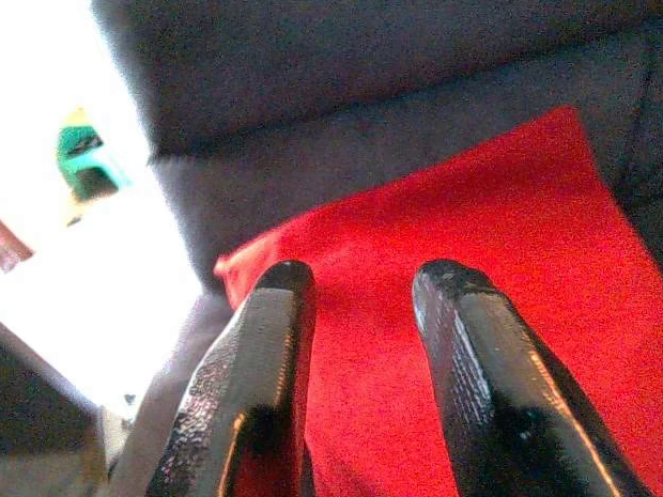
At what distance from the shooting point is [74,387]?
36.31 inches

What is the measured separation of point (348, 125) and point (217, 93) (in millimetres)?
142

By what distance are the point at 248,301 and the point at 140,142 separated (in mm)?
505

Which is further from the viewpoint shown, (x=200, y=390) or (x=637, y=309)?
(x=637, y=309)

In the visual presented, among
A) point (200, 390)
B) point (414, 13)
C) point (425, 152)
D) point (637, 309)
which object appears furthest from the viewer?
point (425, 152)

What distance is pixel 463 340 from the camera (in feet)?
0.222

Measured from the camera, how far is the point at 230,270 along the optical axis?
1.559ft

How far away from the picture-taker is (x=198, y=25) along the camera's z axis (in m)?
0.421

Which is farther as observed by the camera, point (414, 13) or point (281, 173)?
point (281, 173)

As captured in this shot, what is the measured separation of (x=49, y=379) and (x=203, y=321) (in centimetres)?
58.5

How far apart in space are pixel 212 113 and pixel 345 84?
14.7 cm

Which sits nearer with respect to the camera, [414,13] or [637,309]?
[637,309]

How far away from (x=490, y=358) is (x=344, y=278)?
345 millimetres

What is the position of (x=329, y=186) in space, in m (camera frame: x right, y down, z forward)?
(-0.001, -0.069, 0.486)

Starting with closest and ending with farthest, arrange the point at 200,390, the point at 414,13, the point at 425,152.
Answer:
the point at 200,390, the point at 414,13, the point at 425,152

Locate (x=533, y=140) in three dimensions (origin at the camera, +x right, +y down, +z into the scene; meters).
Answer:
(0.211, -0.113, 0.450)

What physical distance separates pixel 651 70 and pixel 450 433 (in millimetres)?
535

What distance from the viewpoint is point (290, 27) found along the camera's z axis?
420 millimetres

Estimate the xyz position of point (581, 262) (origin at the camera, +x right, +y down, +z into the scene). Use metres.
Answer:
(0.217, 0.012, 0.373)

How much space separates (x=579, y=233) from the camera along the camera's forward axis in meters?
0.394

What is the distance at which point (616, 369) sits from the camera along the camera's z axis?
0.997 feet

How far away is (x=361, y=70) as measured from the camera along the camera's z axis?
0.444 meters

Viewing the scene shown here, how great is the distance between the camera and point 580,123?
1.486 ft
